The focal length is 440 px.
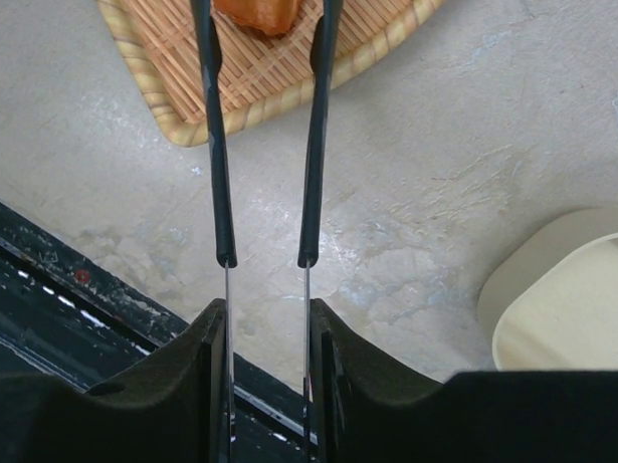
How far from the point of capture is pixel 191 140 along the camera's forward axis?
19.9 centimetres

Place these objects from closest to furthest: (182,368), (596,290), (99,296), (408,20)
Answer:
(182,368)
(408,20)
(596,290)
(99,296)

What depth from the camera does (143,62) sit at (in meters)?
0.196

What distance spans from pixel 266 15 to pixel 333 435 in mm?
170

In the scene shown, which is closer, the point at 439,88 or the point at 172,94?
the point at 172,94

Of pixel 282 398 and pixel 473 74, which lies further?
pixel 282 398

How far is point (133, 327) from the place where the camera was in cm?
30.0

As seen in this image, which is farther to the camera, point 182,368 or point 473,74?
point 473,74

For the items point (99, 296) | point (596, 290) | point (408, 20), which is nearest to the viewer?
point (408, 20)

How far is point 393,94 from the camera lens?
227 millimetres

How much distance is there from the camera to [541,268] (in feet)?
0.694

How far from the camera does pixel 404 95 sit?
0.227 meters

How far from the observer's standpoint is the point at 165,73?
7.93 inches

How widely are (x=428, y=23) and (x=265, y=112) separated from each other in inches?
3.54

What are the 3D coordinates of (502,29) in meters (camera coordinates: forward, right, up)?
(0.213, 0.090, 0.095)

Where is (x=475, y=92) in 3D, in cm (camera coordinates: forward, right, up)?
(22.4, 8.2, 6.9)

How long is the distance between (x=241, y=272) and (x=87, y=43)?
6.19 inches

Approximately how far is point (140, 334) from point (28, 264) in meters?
0.092

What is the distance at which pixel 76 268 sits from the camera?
287 mm

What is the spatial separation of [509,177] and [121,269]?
0.786ft

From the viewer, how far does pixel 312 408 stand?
0.302 meters

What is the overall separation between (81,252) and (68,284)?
33mm

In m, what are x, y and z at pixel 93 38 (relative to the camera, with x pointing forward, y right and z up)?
(0.230, -0.118, 0.106)
